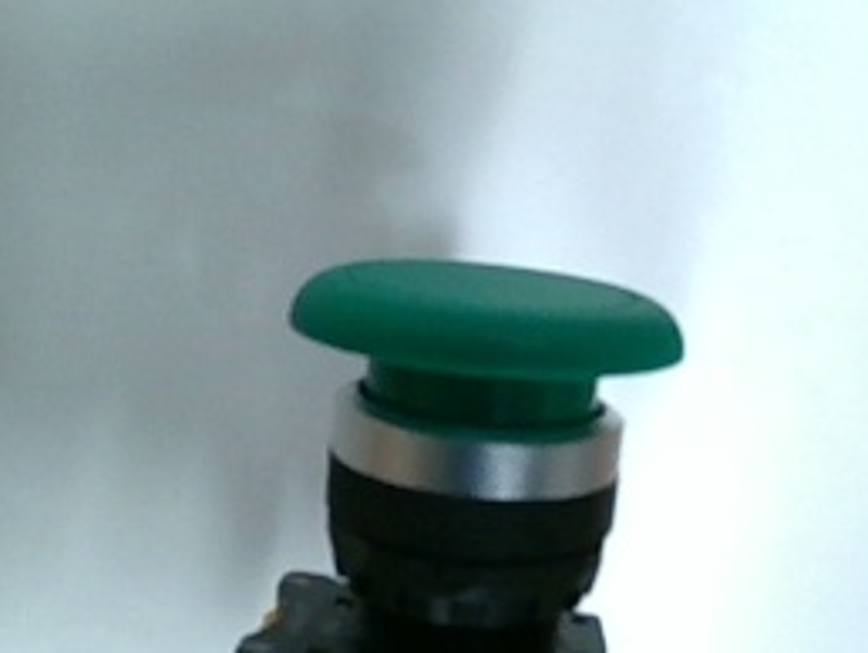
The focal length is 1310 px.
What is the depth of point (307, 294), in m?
0.129
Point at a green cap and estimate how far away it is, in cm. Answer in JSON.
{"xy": [469, 341], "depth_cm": 12.2}
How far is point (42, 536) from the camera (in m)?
0.219
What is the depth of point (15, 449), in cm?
21.6
